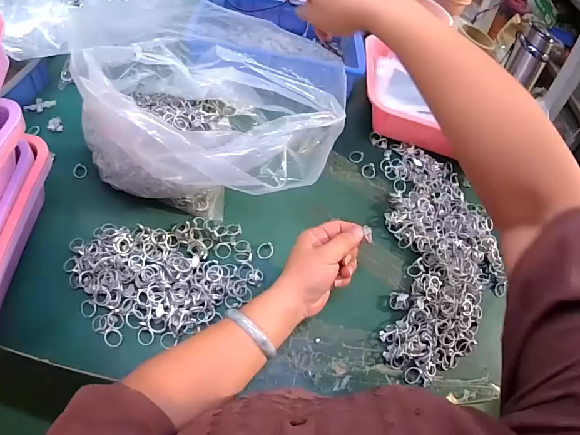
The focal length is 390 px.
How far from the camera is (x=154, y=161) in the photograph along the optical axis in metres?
0.33

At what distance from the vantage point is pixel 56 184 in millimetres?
450

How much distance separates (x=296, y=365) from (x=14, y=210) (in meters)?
0.35

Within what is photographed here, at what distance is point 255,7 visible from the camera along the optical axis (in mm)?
658

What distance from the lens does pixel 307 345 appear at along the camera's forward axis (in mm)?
423

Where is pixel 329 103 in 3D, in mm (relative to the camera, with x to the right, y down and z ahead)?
(47, -120, 403)

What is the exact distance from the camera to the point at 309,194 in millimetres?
535

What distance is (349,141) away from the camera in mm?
590

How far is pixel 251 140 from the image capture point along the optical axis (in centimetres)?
36.1

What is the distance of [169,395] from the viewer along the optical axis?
307mm

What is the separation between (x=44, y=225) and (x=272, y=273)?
29.5 centimetres

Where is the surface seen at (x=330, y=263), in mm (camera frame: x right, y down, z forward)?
(41, 45, 378)

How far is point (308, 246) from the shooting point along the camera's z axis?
0.39 m

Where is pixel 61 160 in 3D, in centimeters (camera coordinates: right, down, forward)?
(-32.3, -8.1, 47.4)
